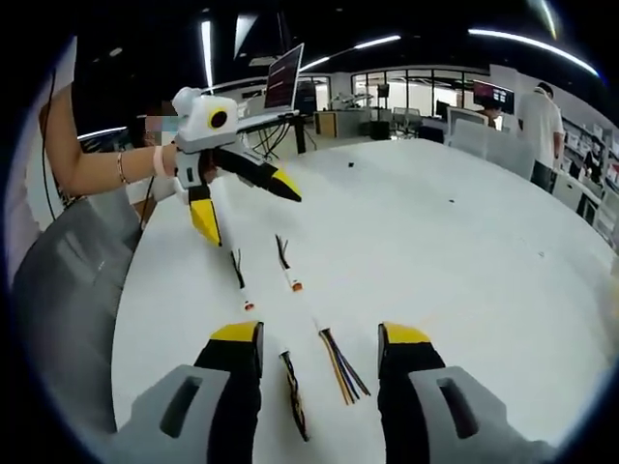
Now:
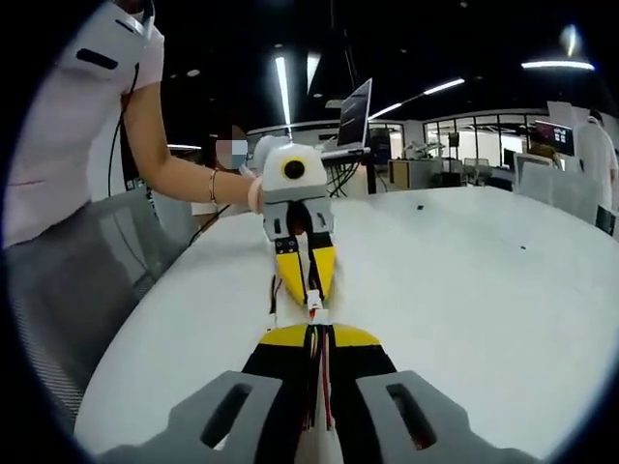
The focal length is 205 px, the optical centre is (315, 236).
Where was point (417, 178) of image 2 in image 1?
[344, 127]
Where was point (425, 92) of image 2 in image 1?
[355, 46]
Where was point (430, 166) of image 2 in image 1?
[358, 116]
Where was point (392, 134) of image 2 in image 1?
[318, 87]
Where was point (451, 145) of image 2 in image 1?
[380, 96]
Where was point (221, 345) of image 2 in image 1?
[210, 331]
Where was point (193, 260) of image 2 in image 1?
[149, 255]
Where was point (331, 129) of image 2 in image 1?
[254, 86]
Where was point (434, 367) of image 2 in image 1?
[385, 310]
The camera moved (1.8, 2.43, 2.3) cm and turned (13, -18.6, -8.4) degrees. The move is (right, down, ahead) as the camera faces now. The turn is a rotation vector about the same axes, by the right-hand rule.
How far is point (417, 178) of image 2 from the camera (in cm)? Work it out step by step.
Match in image 1: (344, 127)
Lens distortion: too large to triangulate
Depth by eye ≈ 425.8 cm
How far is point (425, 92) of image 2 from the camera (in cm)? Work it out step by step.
Match in image 1: (355, 46)
Lens distortion: too large to triangulate
Depth by eye ≈ 334.0 cm
